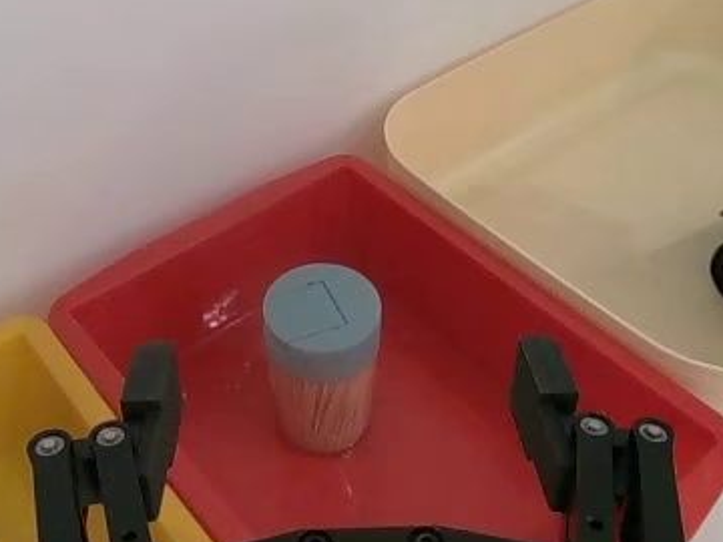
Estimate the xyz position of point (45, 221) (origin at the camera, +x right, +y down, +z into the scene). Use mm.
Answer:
(-140, -22, 345)

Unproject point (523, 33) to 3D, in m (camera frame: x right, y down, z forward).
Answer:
(0.105, -0.155, 0.520)

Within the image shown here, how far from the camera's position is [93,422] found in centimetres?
30.9

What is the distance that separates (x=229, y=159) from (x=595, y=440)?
292mm

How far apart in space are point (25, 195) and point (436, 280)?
0.661 feet

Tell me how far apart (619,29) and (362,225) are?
0.909ft

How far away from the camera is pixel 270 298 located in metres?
0.338

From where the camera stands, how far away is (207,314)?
41.2 cm

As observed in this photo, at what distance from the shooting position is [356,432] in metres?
0.376

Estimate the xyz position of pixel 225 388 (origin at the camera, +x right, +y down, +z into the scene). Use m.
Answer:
(-0.070, 0.060, 0.404)

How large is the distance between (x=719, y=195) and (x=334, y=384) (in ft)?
1.089

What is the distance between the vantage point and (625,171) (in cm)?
54.8

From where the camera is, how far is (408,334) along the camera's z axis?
0.434 m

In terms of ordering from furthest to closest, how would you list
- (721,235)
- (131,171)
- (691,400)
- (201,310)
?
(721,235), (201,310), (131,171), (691,400)

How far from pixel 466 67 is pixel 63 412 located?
30.3 centimetres

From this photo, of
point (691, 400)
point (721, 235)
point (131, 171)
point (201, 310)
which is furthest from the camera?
point (721, 235)

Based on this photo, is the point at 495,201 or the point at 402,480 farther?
the point at 495,201

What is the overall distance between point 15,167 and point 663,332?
1.132 ft

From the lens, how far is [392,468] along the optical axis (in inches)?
14.85

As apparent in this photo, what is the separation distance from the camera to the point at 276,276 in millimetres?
434

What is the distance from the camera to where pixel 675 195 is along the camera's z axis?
53.1cm

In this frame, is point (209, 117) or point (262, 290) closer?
point (209, 117)

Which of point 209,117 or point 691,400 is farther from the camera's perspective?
point 209,117
